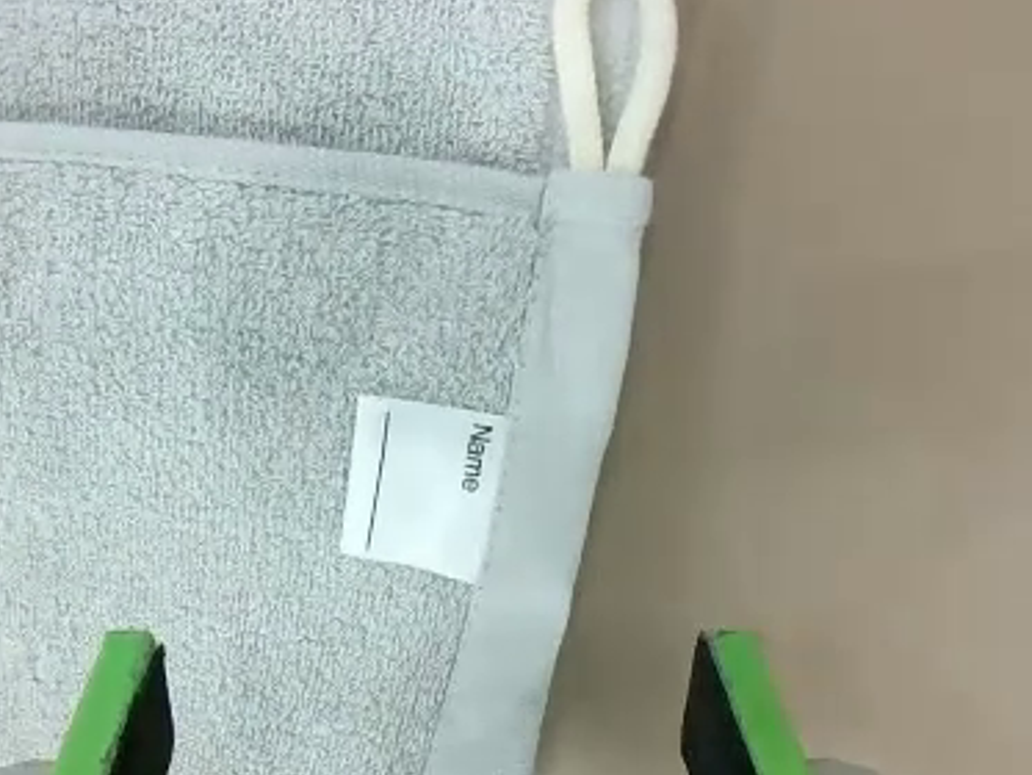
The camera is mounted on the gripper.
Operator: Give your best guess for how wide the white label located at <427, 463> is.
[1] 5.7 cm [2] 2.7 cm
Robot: [2]
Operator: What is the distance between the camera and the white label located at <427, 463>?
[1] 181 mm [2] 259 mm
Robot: [1]
